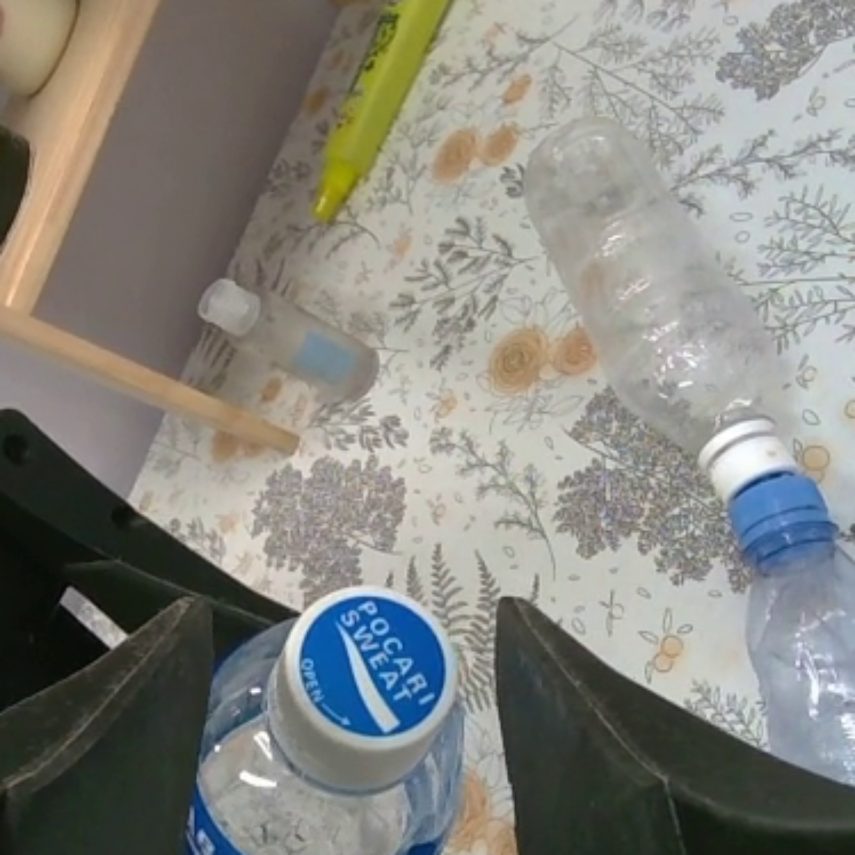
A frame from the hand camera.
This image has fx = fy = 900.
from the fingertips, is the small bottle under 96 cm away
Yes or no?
Yes.
